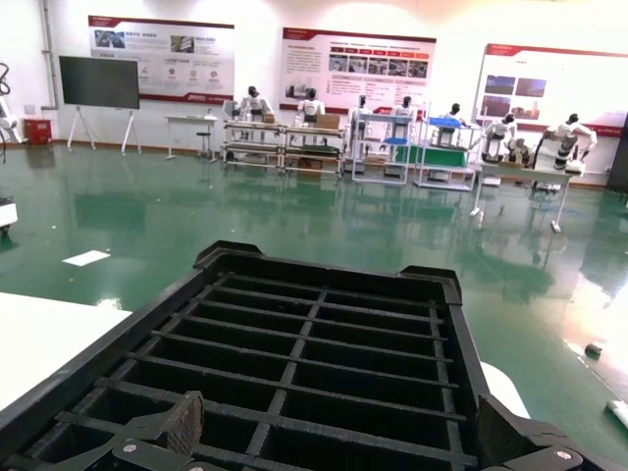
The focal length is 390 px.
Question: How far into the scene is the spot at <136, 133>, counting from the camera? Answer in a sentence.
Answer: It's about 6.73 m away.

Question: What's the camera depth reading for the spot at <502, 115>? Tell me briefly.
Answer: Close to 6.15 m.

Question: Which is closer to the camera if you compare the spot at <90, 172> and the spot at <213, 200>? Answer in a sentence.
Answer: That's the spot at <213, 200>.

